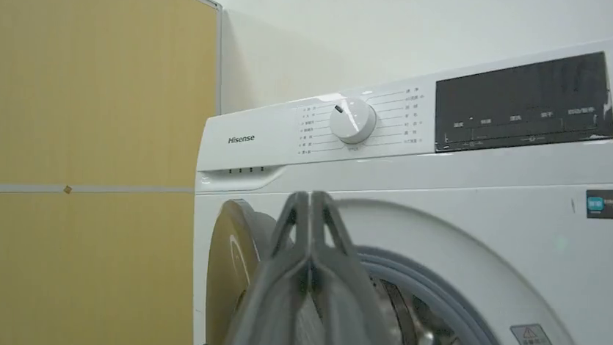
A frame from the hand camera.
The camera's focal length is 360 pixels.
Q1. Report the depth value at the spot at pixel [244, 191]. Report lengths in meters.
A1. Approximately 0.540 meters.

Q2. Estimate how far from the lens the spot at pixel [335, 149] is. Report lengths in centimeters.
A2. Somewhere near 45.5 centimeters.

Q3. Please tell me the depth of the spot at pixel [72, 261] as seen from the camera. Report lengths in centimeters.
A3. It's 89.9 centimeters away.

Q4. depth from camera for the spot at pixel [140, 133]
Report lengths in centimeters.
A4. Roughly 103.2 centimeters from the viewpoint.

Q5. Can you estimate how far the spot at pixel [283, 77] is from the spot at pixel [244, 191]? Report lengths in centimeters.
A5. Looks like 61.5 centimeters.

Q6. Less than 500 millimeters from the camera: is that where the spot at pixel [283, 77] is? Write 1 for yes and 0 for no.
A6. 0

